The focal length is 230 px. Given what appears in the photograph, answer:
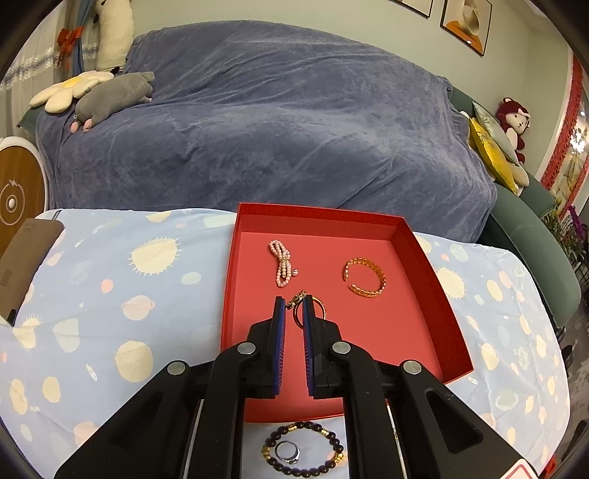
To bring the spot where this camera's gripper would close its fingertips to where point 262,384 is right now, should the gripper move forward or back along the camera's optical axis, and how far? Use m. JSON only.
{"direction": "back", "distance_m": 0.063}

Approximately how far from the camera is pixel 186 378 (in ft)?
0.20

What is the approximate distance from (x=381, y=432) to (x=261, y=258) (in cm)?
25.3

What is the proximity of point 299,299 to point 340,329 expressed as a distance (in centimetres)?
5.7

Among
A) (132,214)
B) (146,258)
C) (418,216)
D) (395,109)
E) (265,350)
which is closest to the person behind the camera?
(265,350)

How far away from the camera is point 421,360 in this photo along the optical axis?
0.702ft

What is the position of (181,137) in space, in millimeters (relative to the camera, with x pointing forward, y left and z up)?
(610, 370, 357)

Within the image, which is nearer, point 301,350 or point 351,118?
point 301,350

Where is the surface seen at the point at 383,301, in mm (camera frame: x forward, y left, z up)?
(268, -111, -67)

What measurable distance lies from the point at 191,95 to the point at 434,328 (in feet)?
3.88

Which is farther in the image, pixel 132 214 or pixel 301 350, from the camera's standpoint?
pixel 132 214

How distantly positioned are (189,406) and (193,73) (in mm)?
1294

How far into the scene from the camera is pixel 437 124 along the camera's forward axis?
0.97m

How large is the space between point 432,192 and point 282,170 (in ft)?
1.97

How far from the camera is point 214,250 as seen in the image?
27.8 cm

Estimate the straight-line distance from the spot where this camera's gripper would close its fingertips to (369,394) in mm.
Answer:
78

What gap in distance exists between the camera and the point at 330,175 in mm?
720

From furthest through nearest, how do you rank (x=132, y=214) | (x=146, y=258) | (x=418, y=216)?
(x=418, y=216) > (x=132, y=214) > (x=146, y=258)

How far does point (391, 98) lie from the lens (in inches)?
37.55

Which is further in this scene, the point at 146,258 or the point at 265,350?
the point at 146,258

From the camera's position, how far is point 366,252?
0.32 meters

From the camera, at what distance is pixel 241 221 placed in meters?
0.30

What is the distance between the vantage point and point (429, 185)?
0.77 meters

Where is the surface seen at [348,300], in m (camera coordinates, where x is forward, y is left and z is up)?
(0.262, -0.062, -0.062)

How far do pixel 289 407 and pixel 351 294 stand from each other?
15.0 cm

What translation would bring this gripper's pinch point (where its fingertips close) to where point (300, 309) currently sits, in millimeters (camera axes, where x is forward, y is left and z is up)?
(114, -5, -33)

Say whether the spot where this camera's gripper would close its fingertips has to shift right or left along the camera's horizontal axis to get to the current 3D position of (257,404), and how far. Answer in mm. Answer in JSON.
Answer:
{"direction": "left", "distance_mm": 34}
